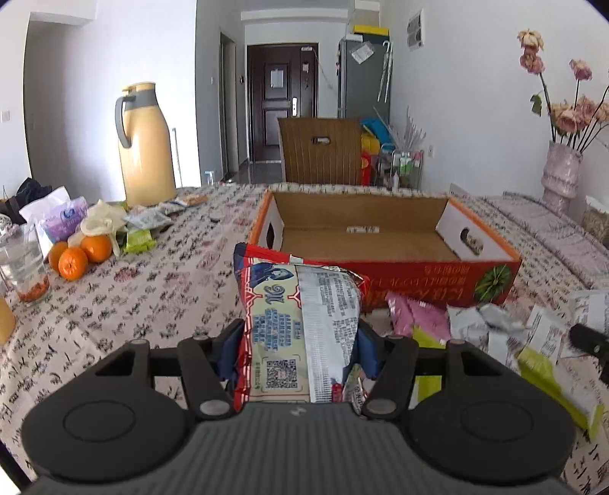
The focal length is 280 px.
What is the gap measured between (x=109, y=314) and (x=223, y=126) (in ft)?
11.688

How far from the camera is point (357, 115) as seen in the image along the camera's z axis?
278.0 centimetres

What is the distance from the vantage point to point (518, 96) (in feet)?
2.574

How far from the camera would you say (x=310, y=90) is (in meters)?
4.123

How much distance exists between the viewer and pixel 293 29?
11.573 ft

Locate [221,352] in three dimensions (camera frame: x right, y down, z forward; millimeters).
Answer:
(-30, 37, 101)

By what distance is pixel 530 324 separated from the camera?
0.244 m

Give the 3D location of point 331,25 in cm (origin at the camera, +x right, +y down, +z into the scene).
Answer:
(52.0, -368.2, 345.9)

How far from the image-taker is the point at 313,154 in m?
1.210

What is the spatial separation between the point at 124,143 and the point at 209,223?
29.7 cm

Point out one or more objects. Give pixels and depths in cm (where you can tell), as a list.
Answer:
- yellow thermos jug (145, 152): 56.5 cm
- open red cardboard box (419, 278): 27.6 cm
- glass (23, 263)

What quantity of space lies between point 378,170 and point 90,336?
2.413m

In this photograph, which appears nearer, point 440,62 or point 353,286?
point 353,286

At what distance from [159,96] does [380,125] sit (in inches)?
86.65

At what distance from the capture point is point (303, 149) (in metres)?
1.193

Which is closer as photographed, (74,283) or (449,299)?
(449,299)

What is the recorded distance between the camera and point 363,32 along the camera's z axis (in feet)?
7.834

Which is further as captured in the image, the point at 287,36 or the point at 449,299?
the point at 287,36
